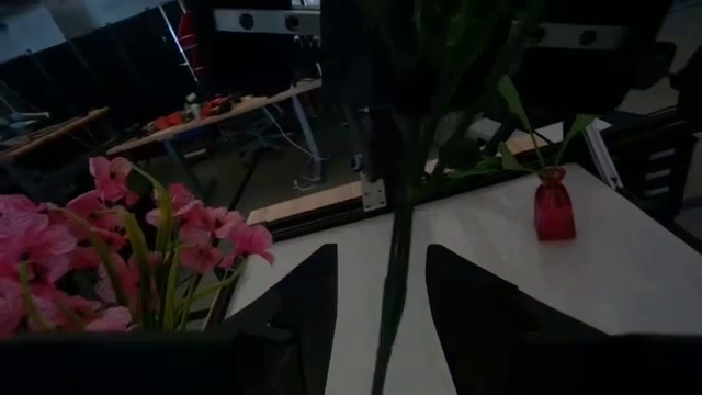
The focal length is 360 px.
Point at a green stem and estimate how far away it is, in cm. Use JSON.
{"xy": [33, 311], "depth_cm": 16.7}
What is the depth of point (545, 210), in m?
0.550
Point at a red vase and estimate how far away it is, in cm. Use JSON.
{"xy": [554, 221], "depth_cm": 54.5}
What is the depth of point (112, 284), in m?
0.185
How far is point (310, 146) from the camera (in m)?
3.242
